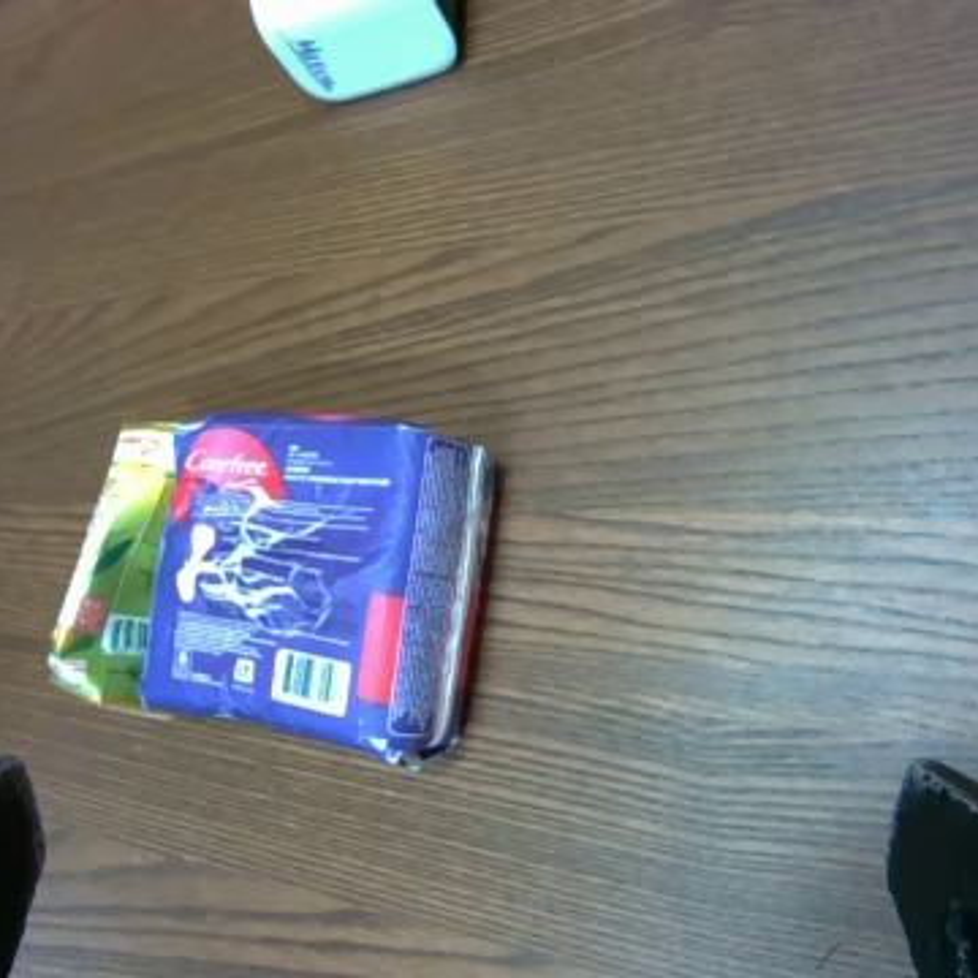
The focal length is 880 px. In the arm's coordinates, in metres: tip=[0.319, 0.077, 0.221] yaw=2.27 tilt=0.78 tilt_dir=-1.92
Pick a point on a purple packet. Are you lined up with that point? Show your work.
Purple packet: at (332, 512)
Going straight down, the gripper lands at: (767, 729)
Offset right in the image ≈ -0.143 m
Offset up in the image ≈ 0.077 m
Image right, in the arm's axes = (cos(yaw), sin(yaw)) = (cos(2.27), sin(2.27)) = (-0.644, 0.765)
Image up, in the arm's axes = (-sin(yaw), cos(yaw)) = (-0.765, -0.644)
Move = offset right · image right + offset up · image up = -0.143 · (-0.644, 0.765) + 0.077 · (-0.765, -0.644) = (0.033, -0.159) m
Goal = tip + move = (0.319, 0.077) + (0.033, -0.159) = (0.352, -0.082) m
Length of the move = √(0.033² + (-0.159)²) = 0.162 m
Lined up (within 0.02 m)? 0.162 ≥ 0.02, so no
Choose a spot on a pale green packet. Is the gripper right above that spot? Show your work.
Pale green packet: at (107, 601)
Going straight down, the gripper lands at: (767, 729)
Offset right in the image ≈ -0.261 m
Offset up in the image ≈ 0.048 m
Image right, in the arm's axes = (cos(yaw), sin(yaw)) = (cos(2.27), sin(2.27)) = (-0.644, 0.765)
Image up, in the arm's axes = (-sin(yaw), cos(yaw)) = (-0.765, -0.644)
Move = offset right · image right + offset up · image up = -0.261 · (-0.644, 0.765) + 0.048 · (-0.765, -0.644) = (0.131, -0.231) m
Goal = tip + move = (0.319, 0.077) + (0.131, -0.231) = (0.450, -0.154) m
Length of the move = √(0.131² + (-0.231)²) = 0.266 m
Lined up (within 0.02 m)? 0.266 ≥ 0.02, so no
